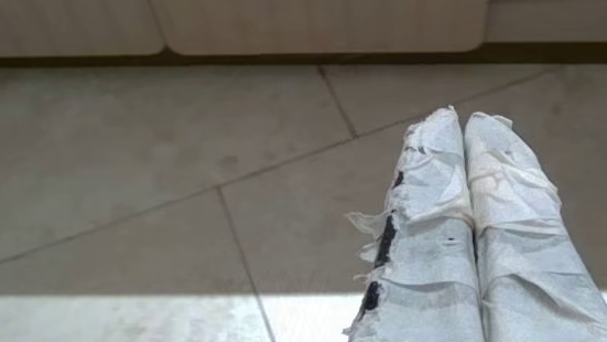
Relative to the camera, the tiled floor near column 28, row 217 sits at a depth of 37.4 in.
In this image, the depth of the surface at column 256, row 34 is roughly 38.5 in.
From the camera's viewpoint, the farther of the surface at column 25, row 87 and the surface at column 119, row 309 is the surface at column 25, row 87.
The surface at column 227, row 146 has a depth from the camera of 38.8 in.
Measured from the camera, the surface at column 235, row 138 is 39.0 in away.
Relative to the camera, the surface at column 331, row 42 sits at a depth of 38.5 in.
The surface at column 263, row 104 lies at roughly 40.2 in from the camera.
